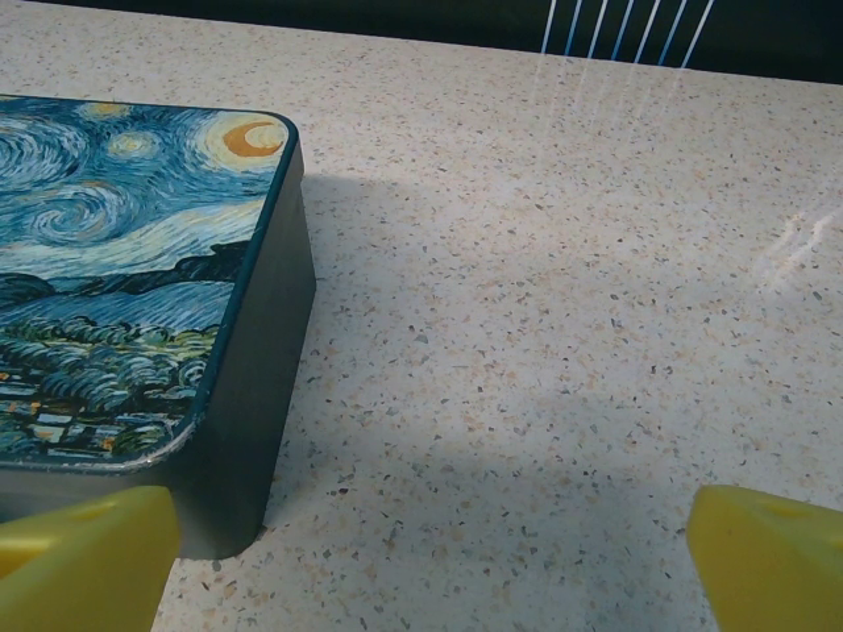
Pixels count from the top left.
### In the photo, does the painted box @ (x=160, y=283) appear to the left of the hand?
yes

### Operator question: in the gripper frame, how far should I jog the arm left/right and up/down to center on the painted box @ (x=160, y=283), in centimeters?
6.6 centimeters left and 2.5 centimeters up

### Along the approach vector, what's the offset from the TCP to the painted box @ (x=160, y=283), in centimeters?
roughly 4.8 centimeters

